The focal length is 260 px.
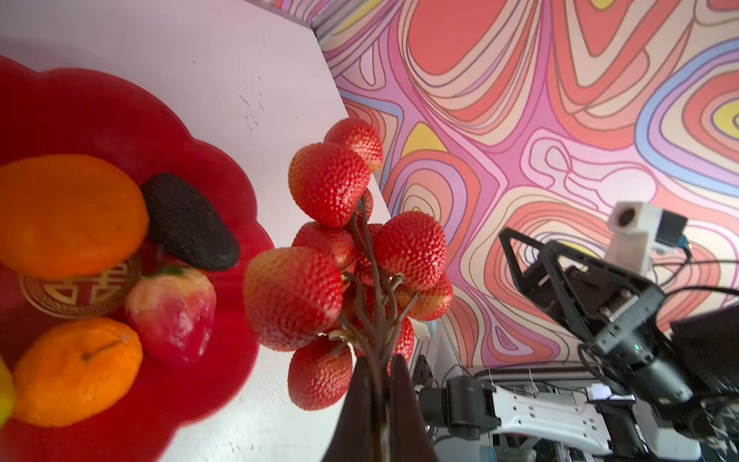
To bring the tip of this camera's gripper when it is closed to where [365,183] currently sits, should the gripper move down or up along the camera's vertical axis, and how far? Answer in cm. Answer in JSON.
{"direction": "up", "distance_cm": 7.1}

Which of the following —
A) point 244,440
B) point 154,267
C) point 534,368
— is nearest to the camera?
point 154,267

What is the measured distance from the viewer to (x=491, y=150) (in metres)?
0.593

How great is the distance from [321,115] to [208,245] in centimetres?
38.3

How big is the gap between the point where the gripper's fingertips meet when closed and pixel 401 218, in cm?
6.1

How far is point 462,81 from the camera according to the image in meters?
0.569

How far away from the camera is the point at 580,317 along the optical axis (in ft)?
0.734

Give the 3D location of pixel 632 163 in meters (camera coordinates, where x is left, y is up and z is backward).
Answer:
(-0.521, 0.120, -0.512)

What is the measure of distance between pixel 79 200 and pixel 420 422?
8.33 inches

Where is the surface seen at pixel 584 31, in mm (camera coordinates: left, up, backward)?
(-392, 336, -473)

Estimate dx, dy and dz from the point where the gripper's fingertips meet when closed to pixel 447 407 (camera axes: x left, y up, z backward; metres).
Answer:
(-0.139, -0.255, -0.373)

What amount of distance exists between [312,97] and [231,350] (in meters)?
0.452

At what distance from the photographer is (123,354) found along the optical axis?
16.5 centimetres

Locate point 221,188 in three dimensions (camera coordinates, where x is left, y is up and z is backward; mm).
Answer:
(153, 37, -264)

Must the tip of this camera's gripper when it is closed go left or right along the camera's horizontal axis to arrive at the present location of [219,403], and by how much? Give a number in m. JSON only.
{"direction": "left", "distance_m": 0.113}

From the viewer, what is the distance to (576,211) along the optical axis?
1.893 ft

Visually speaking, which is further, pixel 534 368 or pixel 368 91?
pixel 534 368

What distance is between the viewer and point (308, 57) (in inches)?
21.36

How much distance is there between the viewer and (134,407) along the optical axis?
17.5 centimetres

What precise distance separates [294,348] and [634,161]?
2.324 feet

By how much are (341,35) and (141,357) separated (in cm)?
71.3

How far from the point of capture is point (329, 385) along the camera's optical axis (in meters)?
0.108

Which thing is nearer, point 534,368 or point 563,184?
point 563,184

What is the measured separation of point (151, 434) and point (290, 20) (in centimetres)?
64.7

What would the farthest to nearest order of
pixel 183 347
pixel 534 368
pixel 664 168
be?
pixel 534 368
pixel 664 168
pixel 183 347

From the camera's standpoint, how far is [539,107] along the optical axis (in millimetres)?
535

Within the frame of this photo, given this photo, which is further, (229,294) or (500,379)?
(500,379)
